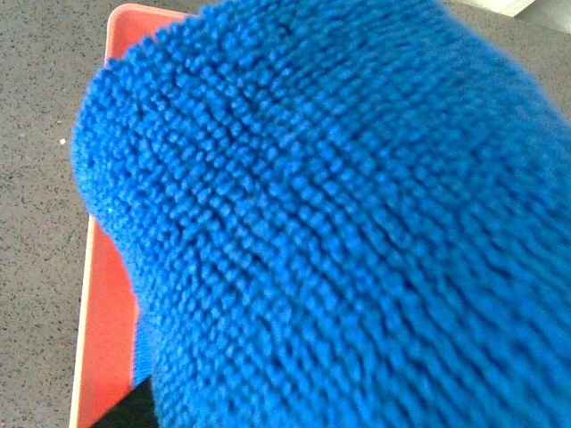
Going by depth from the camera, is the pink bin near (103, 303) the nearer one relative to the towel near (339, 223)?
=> No
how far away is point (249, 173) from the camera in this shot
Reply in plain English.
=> Close to 68 mm.
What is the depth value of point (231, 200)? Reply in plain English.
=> It's roughly 67 mm from the lens.
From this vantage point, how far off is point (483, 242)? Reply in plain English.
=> About 59 mm from the camera.
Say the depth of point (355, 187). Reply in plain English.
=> Point (355, 187) sits about 64 mm away.
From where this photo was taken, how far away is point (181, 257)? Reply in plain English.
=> About 68 mm.
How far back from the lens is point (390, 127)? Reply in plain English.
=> Somewhere near 68 mm.
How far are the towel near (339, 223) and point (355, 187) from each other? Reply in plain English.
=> Somewhere around 7 mm.
